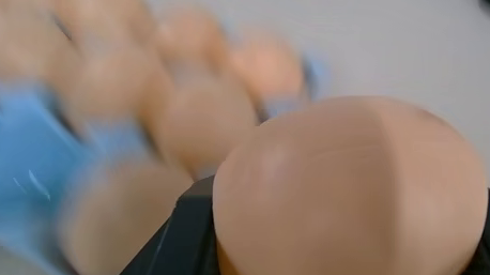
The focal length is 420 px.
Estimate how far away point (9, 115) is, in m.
0.167
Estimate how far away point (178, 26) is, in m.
0.211
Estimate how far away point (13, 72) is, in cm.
18.1
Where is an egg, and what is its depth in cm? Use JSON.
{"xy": [350, 203], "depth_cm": 6.2}
